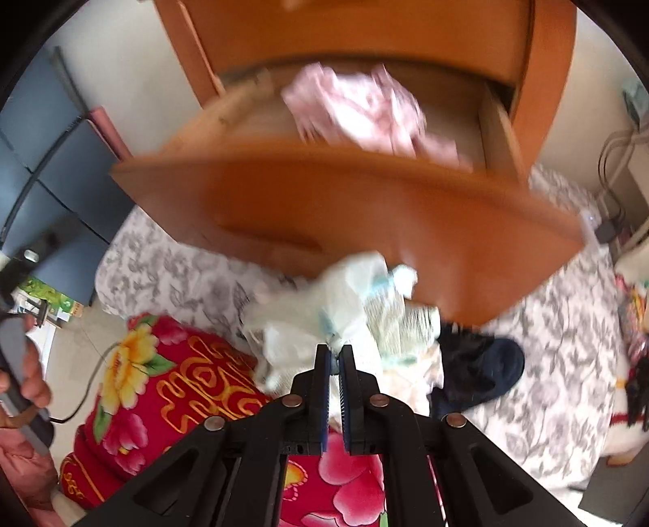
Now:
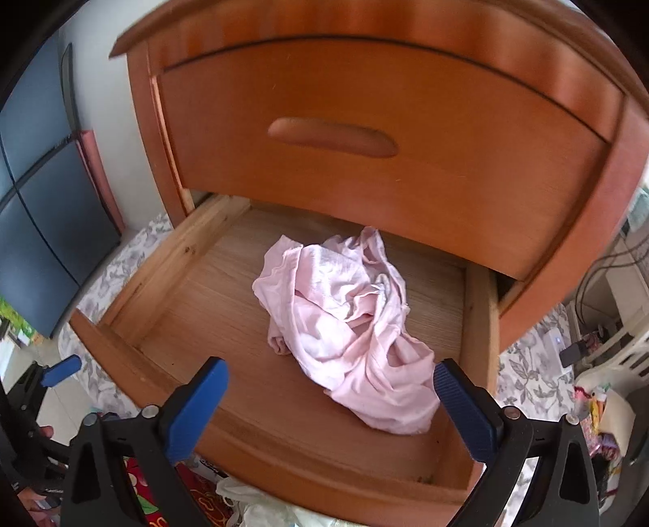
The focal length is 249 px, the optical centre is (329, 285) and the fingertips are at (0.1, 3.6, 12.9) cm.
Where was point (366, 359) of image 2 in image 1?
[391, 137]
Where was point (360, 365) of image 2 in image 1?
[388, 139]
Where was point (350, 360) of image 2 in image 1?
[376, 136]
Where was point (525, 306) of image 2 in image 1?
[529, 109]
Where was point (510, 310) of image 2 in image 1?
[516, 117]
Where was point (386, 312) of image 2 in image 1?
[402, 108]
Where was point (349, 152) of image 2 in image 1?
[348, 6]
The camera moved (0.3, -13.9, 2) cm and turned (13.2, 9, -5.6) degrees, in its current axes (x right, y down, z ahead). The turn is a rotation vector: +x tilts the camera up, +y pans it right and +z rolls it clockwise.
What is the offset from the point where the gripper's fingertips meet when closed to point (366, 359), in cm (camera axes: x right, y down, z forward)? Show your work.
In image 1: (391, 137)
Lens distortion: too large to triangulate
Depth by eye ≈ 19.6 cm
Right of the camera ≈ 3.1 cm
Down from the camera ≈ 6.1 cm
From the fingertips = (right, down, depth) - fingertips = (3.1, 6.1, 19.6) - (0.1, 3.6, 12.9) = (3.0, 2.5, 6.7) cm
Is that point where the fingertips would close? no
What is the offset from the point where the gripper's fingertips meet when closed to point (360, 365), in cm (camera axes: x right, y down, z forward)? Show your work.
In image 1: (388, 139)
Lens distortion: too large to triangulate
Depth by eye ≈ 19.3 cm
Right of the camera ≈ 2.6 cm
Down from the camera ≈ 6.5 cm
From the fingertips = (right, down, depth) - fingertips = (2.6, 6.5, 19.3) - (0.1, 3.6, 12.9) = (2.5, 2.9, 6.4) cm
Is that point where the fingertips would close? no
